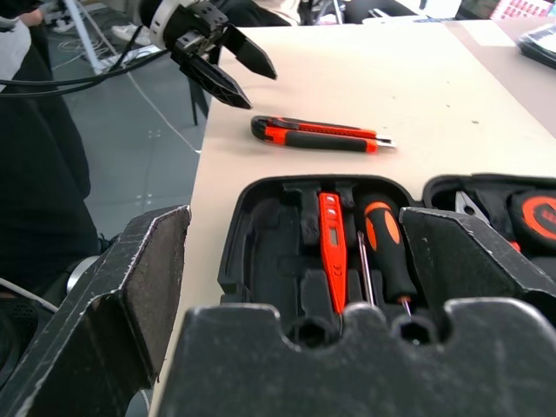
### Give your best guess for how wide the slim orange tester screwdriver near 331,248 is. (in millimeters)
18 mm

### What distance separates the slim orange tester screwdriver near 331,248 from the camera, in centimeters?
25.0 cm

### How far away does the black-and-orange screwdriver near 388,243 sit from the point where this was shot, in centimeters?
24.8 cm

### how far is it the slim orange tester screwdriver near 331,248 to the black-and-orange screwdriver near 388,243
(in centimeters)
4.1 cm

